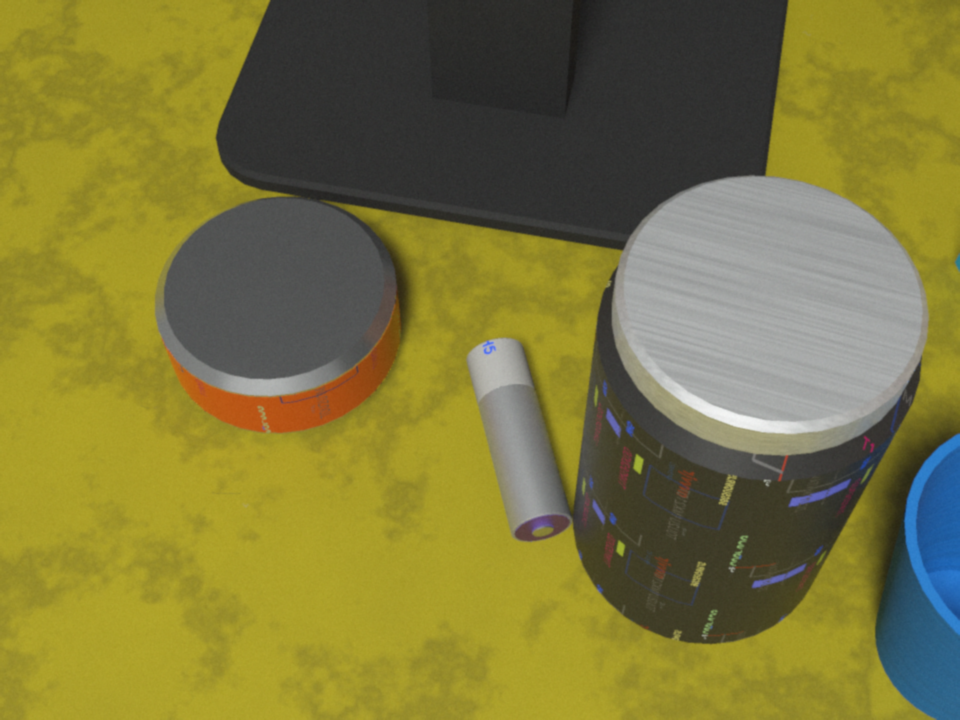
depth of the jar at 740,401
~30.8 centimeters.

Next, the distance between the can at 279,314 and the jar at 740,401.
~19.6 centimeters.

Say whether the can at 279,314 is located less than 30 centimeters from the camera that shot this. True or false?
False.

Less than 18 centimeters between the lens and the battery at 518,441? True or false?
False.

Let me know the depth of point 663,480.
~33.8 centimeters.

Say which is nearer to the lens: point 718,296 or point 929,559.
Point 718,296.

